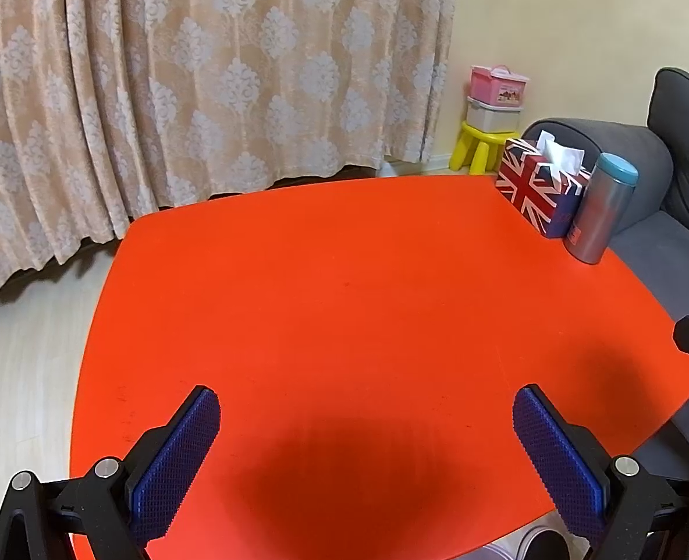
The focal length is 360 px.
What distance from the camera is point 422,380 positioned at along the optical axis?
307mm

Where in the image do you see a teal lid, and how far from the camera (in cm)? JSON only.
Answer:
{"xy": [616, 168], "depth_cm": 34.5}

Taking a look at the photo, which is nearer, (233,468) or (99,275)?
(233,468)

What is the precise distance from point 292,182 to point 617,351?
125.2 centimetres

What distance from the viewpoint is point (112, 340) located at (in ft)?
1.074

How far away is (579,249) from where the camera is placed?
43.8 cm

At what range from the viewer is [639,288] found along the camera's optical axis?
0.405 meters

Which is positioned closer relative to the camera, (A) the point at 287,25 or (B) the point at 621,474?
(B) the point at 621,474

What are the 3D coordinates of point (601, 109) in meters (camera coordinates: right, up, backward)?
(1.032, 0.714, -1.061)

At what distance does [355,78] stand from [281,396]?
1.193m

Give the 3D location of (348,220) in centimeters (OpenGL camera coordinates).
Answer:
(0.6, 8.2, -49.4)

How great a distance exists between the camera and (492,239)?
473mm

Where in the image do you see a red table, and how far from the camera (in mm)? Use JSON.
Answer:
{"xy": [363, 276], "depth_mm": 410}

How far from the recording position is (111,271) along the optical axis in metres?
0.410

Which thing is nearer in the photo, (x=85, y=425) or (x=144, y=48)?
(x=85, y=425)

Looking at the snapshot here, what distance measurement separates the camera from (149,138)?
0.955 metres

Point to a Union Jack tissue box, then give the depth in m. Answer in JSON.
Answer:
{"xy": [535, 189], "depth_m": 0.482}

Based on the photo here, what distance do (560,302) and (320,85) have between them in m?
1.048

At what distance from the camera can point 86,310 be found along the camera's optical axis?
3.268ft

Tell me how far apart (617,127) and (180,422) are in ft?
3.015
